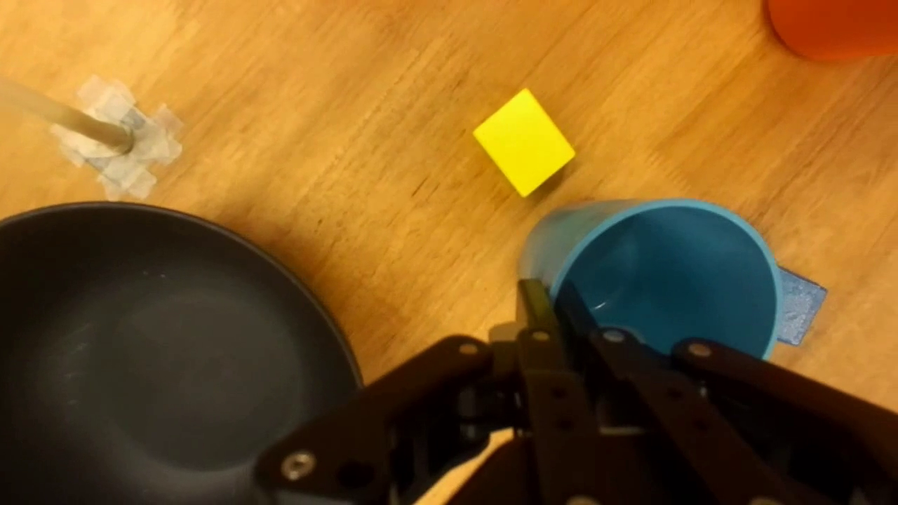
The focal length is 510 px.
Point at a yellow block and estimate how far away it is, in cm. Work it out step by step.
Position in the image: (519, 135)
Edges: (498, 109), (551, 176)
Size in pixels = √((551 - 498)² + (176 - 109)²) = 85 px
Actual size ≈ 3.4 cm
Distance = focal length · actual size / size in pixels = 510 · 3.4 / 85 = 20.4 cm
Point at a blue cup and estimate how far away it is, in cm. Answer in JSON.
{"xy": [665, 261], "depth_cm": 20.8}
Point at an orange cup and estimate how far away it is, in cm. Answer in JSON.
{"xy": [828, 29], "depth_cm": 20.5}
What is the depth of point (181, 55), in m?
0.223
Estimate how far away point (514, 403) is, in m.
0.123
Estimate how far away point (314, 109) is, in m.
0.230
